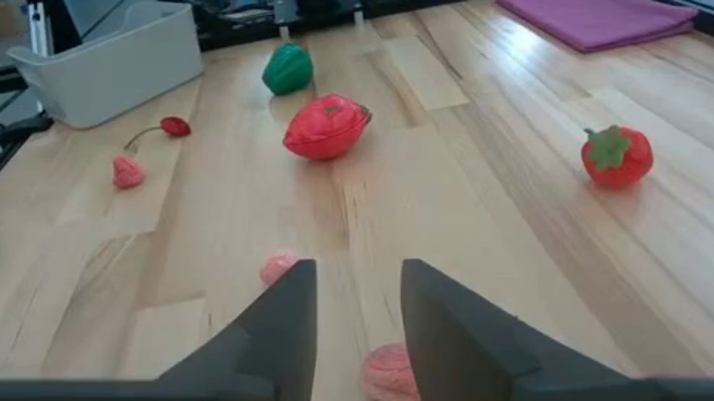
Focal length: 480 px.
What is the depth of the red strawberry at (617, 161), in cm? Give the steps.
Actual span ≈ 3.9 cm
Edge pixels: (617, 126), (617, 188)
Apparent span = 188 − 126 = 62 px
Depth = focal length × actual span ÷ apparent span = 480 × 3.9 ÷ 62 = 30.2 cm
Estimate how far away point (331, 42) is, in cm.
63.6
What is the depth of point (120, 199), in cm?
40.4
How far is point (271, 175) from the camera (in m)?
0.395
